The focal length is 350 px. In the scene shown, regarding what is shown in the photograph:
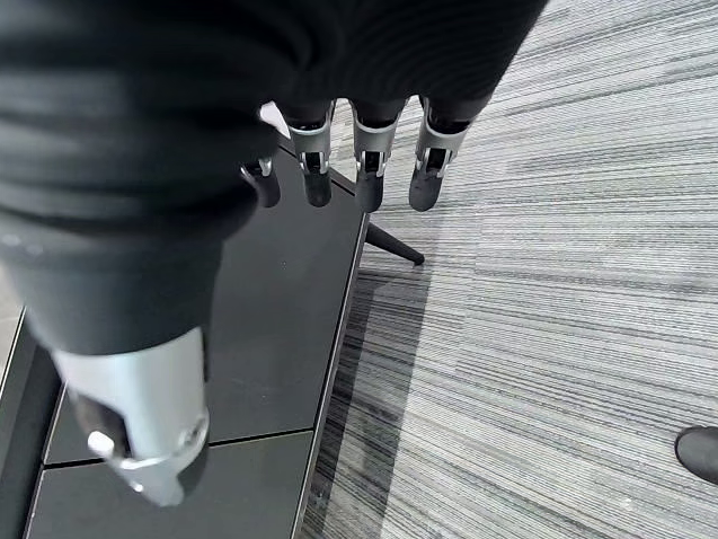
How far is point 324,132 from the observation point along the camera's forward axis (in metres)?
0.140

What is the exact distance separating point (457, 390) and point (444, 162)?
56.8 cm

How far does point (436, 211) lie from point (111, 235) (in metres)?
0.741

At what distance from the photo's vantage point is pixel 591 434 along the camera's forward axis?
50.0 centimetres

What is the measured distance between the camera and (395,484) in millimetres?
655

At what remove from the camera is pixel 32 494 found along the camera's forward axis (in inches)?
10.95

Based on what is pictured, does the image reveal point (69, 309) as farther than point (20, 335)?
No

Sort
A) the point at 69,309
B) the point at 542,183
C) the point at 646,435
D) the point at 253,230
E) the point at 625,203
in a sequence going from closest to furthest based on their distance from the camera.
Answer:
1. the point at 69,309
2. the point at 253,230
3. the point at 646,435
4. the point at 625,203
5. the point at 542,183

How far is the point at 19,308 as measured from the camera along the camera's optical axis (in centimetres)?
27.3

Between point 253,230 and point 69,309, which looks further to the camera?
point 253,230

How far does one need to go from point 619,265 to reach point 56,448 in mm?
716

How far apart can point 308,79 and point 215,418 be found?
417 millimetres

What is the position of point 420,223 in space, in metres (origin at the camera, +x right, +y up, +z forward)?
(0.134, 0.098, 0.773)

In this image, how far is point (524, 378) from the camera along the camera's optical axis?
0.571 meters

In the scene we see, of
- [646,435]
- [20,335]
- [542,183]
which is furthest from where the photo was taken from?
[542,183]

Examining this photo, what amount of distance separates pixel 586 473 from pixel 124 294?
0.624 m

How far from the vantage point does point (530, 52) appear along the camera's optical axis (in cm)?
71.6

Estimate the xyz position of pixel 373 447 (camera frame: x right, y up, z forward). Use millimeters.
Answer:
(30, -360, 700)

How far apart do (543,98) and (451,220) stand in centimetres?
26.5

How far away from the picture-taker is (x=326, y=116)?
132 millimetres

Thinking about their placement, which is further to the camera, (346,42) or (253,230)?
(253,230)

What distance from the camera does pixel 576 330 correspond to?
1.798 ft

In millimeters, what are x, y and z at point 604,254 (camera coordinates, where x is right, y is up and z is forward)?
(372, 22, 555)
